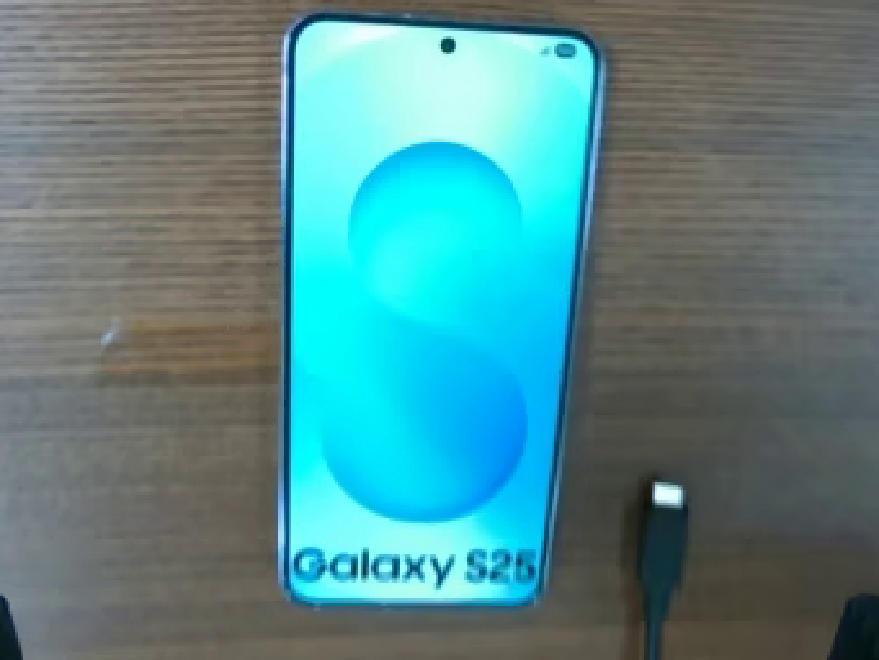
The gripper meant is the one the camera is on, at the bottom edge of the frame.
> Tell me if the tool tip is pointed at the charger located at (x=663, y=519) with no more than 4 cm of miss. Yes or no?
No
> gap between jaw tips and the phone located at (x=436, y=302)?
11.1 cm
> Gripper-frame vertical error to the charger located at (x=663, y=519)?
Down 6.9 cm
